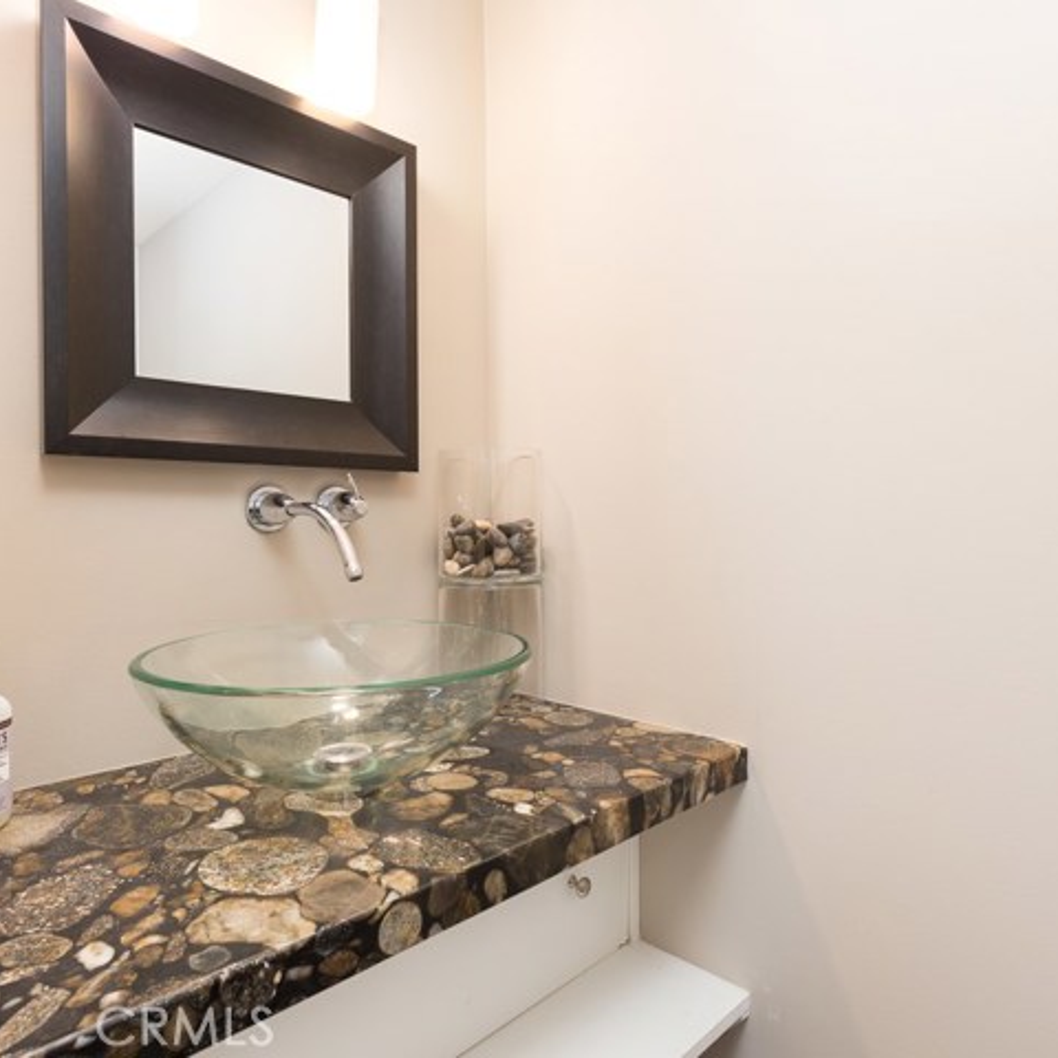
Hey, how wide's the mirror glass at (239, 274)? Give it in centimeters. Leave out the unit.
32.8
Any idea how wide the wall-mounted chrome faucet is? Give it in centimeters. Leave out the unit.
14.4
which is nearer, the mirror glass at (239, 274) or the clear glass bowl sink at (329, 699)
clear glass bowl sink
